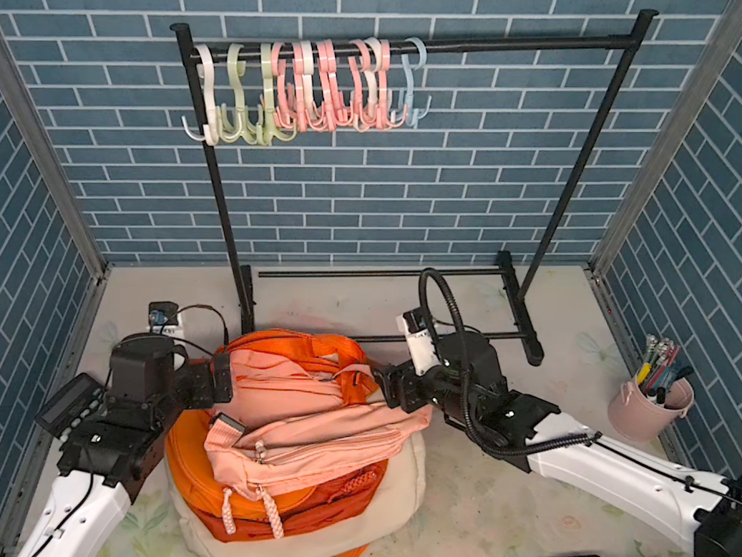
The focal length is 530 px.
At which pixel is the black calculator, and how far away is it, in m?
(79, 412), 0.964 m
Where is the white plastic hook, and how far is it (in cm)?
(209, 135), 72.3 cm
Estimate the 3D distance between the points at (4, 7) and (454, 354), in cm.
87.9
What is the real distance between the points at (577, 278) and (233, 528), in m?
0.962
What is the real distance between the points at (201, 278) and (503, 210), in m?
0.701
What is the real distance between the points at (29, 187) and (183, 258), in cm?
35.8
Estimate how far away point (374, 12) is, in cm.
84.3
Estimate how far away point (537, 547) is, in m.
0.841
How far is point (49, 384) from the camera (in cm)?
107.8
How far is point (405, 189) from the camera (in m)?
1.107
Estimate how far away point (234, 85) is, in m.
0.719
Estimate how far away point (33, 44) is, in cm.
87.6
